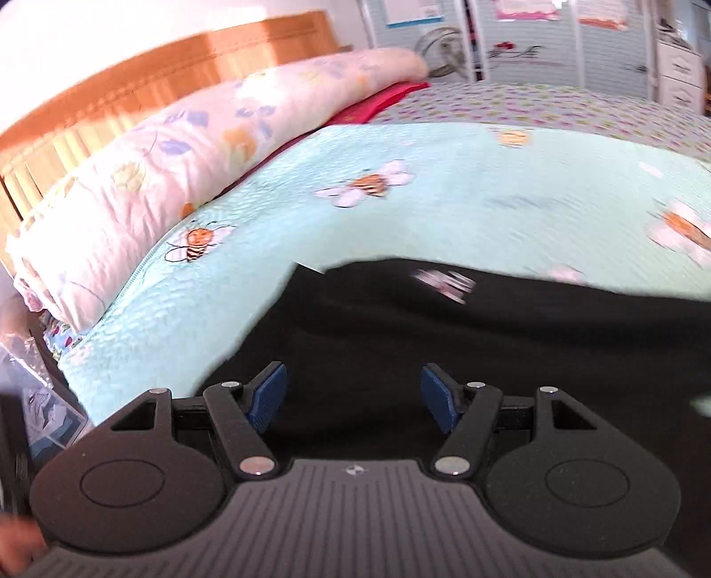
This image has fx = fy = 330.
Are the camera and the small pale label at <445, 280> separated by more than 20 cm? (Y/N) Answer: Y
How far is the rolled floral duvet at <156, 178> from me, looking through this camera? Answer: 50.5 cm
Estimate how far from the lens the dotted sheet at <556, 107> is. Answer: 79.3 cm
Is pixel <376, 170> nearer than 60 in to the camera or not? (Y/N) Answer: Y
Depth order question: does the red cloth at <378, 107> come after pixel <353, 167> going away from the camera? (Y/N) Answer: Y
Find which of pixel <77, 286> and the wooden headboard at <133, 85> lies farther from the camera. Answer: the wooden headboard at <133, 85>
